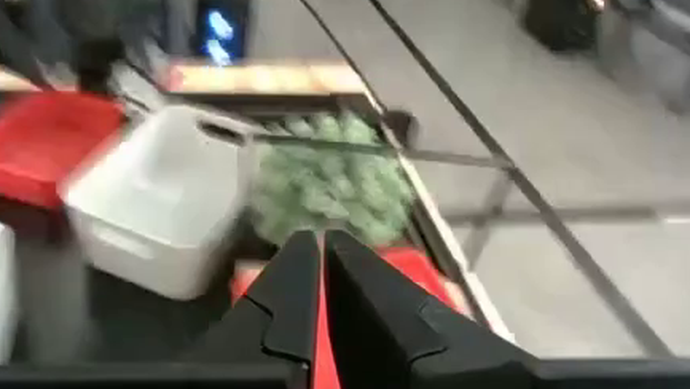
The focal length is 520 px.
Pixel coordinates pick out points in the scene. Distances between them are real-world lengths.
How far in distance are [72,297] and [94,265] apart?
38mm

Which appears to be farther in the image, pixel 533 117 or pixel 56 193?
pixel 533 117

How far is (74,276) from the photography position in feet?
1.466

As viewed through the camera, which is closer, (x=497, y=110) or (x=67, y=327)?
(x=67, y=327)

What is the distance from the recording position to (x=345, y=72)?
2.572ft

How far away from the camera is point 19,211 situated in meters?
0.487

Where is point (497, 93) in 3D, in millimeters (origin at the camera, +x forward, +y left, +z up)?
(2590, -727, 493)

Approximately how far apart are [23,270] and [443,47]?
9.012 feet

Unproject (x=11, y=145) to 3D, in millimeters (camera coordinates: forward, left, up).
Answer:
(528, 367, 53)

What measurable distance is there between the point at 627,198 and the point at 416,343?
2.284 m

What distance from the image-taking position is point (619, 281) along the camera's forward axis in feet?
5.697

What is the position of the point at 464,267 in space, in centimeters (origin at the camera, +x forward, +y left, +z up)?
(54.3, -11.7, -7.2)

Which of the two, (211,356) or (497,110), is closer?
(211,356)

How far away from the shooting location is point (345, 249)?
0.312 feet

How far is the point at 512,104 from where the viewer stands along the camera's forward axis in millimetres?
2515

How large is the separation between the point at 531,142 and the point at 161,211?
2025mm

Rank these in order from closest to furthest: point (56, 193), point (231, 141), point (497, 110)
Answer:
point (56, 193) → point (231, 141) → point (497, 110)

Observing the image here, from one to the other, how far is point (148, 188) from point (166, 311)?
164 mm

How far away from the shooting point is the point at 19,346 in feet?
1.270

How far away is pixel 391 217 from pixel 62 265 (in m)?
0.303

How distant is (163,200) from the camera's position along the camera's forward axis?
0.543 meters

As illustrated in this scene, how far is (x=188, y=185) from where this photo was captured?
56.7cm

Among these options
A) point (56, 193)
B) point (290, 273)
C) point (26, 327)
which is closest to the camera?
point (290, 273)
